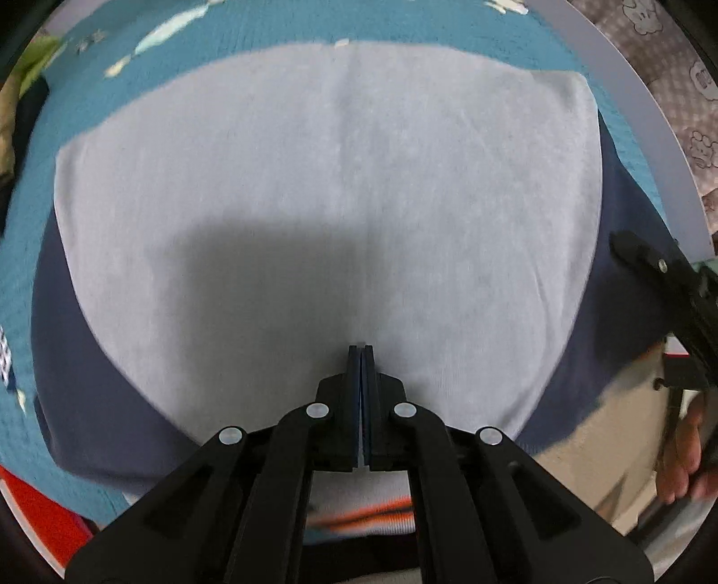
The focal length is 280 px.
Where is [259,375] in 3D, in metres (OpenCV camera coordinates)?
(-0.044, 0.038, 0.112)

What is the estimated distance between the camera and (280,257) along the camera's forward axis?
117 millimetres

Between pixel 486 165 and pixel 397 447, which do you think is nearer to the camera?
pixel 397 447

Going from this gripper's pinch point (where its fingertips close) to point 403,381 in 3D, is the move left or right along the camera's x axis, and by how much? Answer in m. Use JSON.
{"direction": "right", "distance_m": 0.020}

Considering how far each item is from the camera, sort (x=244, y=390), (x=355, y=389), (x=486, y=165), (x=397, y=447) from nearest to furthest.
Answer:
(x=397, y=447), (x=355, y=389), (x=244, y=390), (x=486, y=165)

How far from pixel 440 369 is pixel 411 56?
0.209 metres

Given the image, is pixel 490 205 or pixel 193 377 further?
pixel 490 205

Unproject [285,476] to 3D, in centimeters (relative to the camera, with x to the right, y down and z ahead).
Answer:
(-1.7, 4.3, 5.1)

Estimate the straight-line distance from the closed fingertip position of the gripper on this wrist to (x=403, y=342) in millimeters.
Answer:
26

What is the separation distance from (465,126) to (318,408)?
166mm

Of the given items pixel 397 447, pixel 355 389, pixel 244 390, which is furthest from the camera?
pixel 244 390

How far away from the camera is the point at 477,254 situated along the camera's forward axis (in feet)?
0.414

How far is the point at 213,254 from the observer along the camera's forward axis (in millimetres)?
114

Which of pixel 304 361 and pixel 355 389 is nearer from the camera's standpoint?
pixel 355 389

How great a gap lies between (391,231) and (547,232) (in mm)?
97

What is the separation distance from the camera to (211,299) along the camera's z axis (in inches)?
4.40

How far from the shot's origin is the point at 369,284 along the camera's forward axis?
0.392ft

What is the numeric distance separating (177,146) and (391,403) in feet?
0.560

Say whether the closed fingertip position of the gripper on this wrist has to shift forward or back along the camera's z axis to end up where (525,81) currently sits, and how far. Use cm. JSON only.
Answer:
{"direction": "forward", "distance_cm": 2.5}

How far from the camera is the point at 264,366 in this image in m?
0.113

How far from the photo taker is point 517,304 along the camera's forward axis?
0.411 ft

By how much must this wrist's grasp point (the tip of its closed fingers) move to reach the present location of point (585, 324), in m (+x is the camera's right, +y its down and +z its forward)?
(0.144, -0.013, 0.000)

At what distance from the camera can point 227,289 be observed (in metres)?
0.113

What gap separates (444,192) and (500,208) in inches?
1.31

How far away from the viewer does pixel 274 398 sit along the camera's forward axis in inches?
4.42

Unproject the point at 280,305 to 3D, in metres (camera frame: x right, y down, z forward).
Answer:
(-0.034, 0.007, 0.114)

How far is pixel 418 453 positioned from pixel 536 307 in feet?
0.358
